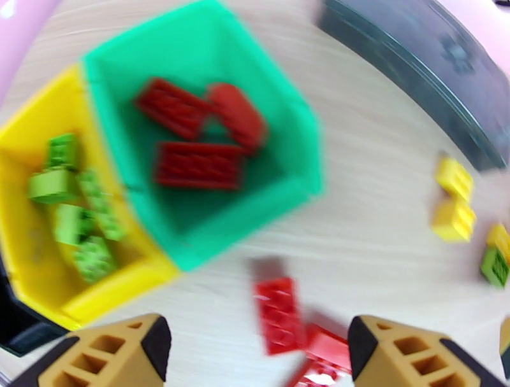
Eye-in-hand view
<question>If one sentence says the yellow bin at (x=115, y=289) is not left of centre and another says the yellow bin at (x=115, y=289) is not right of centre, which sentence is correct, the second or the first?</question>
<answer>the second</answer>
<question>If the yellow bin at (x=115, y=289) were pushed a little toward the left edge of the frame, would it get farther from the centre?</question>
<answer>yes</answer>
